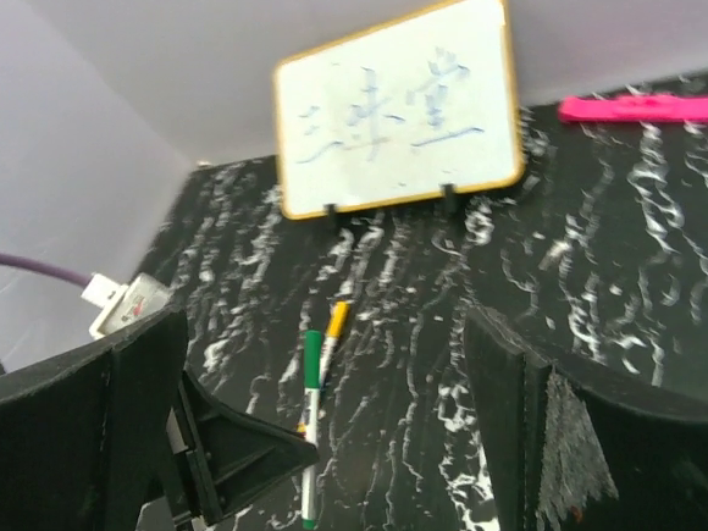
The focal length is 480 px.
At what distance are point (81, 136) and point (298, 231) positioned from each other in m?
0.40

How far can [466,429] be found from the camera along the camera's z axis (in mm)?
394

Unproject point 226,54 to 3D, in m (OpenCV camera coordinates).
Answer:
(-0.180, -0.297, 0.669)

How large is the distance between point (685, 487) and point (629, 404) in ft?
0.04

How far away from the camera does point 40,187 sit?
0.69 m

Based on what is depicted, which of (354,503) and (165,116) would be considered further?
(165,116)

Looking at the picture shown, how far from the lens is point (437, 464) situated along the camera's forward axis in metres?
0.39

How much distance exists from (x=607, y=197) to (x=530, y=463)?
0.42 m

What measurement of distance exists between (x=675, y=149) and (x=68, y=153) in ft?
2.59

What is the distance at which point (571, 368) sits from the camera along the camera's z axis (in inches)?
3.65

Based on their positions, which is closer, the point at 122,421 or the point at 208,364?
the point at 122,421

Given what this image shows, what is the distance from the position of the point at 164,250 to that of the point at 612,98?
66.2cm

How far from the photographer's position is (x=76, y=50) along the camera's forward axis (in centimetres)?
73.1

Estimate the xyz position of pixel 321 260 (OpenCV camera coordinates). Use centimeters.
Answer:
(-4.0, -0.6, 58.7)

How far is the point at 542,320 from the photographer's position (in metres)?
0.42

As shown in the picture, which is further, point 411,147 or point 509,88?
point 411,147

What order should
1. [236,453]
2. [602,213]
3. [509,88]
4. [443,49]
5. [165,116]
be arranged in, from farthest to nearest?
[165,116]
[443,49]
[509,88]
[602,213]
[236,453]

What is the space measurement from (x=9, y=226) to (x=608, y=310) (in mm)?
741

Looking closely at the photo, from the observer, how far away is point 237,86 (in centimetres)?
71.1

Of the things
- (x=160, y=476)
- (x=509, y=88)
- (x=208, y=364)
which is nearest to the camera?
(x=160, y=476)

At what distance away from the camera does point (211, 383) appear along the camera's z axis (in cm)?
55.7

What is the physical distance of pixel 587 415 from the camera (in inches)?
3.00

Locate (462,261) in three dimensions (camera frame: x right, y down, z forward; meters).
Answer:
(0.110, -0.004, 0.490)
